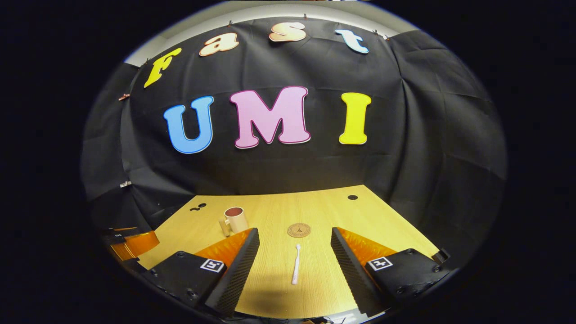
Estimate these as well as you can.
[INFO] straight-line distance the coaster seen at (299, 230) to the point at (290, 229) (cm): 3.7
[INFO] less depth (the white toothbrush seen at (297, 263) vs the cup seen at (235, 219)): white toothbrush
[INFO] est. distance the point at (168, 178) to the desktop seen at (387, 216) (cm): 123.2
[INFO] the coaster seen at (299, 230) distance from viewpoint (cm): 49.7
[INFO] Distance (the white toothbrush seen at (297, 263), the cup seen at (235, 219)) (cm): 27.2
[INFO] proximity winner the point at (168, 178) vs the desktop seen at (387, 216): desktop seen at (387, 216)
